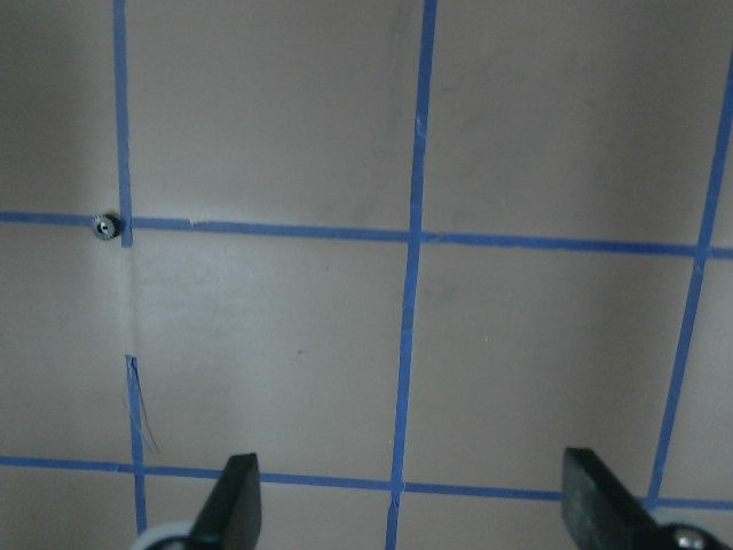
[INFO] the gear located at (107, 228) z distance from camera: 454 millimetres
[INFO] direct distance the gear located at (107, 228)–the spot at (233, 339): 143 millimetres
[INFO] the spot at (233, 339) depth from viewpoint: 477 millimetres
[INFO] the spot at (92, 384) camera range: 492 millimetres
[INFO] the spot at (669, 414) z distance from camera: 478 millimetres
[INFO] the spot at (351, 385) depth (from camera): 483 millimetres
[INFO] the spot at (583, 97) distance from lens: 419 millimetres
